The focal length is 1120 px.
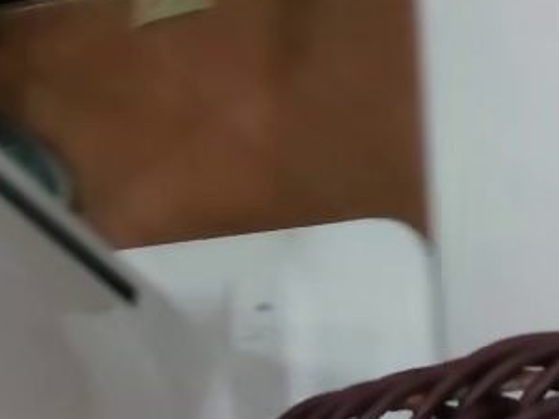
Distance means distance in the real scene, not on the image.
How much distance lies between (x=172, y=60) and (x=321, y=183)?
25.3 cm

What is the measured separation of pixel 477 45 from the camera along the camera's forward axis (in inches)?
13.02

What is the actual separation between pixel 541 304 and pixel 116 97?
0.988 m

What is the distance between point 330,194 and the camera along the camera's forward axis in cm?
108.8

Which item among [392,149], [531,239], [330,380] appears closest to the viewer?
[531,239]

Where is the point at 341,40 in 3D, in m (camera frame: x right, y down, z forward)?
(0.065, -0.176, 1.167)

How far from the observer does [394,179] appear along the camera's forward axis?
3.508 feet

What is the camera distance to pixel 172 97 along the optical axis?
3.976ft

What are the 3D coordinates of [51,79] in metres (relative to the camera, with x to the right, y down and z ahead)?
(-0.262, -0.150, 1.277)

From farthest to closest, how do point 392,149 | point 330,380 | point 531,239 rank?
point 392,149
point 330,380
point 531,239

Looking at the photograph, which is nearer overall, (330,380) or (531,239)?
(531,239)

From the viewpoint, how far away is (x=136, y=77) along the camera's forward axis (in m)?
1.240

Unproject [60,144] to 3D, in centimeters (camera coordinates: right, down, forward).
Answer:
(-24.2, -7.2, 123.3)

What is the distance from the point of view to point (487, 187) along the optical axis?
1.017 ft

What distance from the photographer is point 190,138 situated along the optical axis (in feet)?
3.870

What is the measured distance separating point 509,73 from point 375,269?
45.4 cm

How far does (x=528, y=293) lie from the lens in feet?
0.963

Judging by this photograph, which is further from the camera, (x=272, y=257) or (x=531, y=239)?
(x=272, y=257)

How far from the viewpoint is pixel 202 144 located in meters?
1.173

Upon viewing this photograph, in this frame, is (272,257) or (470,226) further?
(272,257)

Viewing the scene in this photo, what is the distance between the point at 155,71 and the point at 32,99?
6.01 inches

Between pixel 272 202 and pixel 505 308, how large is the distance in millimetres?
820

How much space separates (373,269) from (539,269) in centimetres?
47.6
